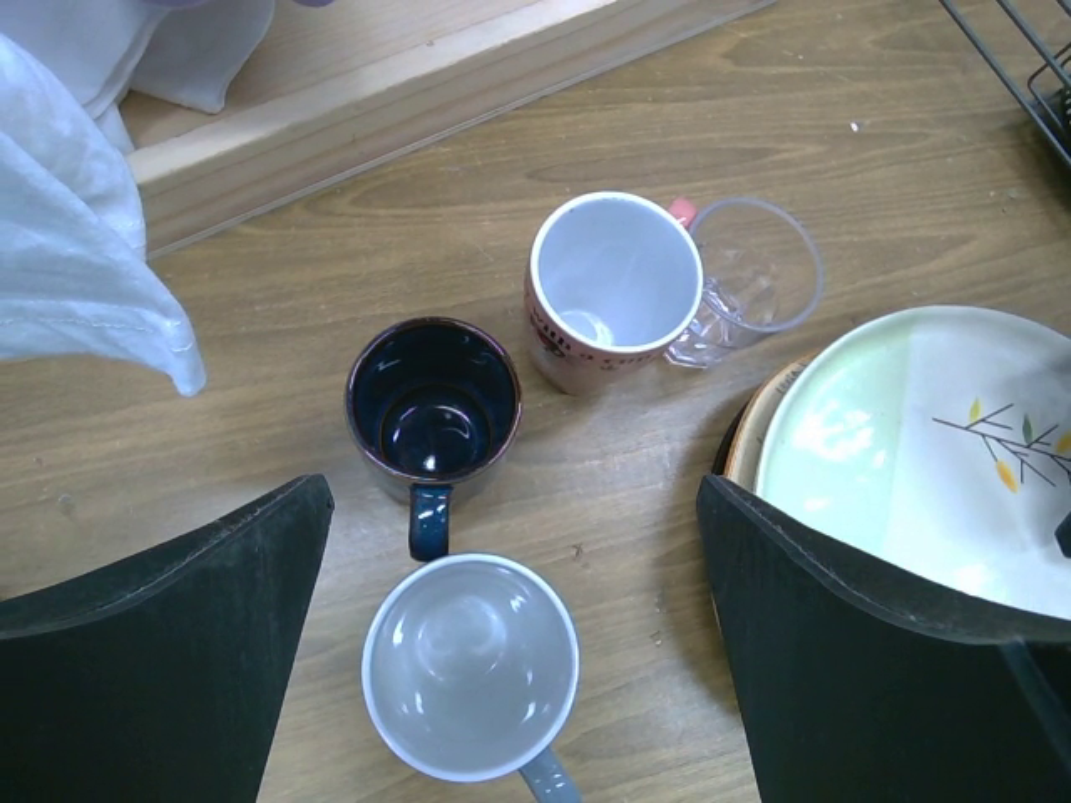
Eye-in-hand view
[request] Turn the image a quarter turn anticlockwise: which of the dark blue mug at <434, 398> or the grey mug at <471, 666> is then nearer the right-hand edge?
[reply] the grey mug
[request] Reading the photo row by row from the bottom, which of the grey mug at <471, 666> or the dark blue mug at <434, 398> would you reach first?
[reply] the grey mug
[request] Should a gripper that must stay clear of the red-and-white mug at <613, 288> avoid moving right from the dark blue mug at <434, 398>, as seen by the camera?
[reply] yes
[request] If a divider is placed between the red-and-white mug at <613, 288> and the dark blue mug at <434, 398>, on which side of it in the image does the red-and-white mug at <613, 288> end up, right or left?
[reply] right
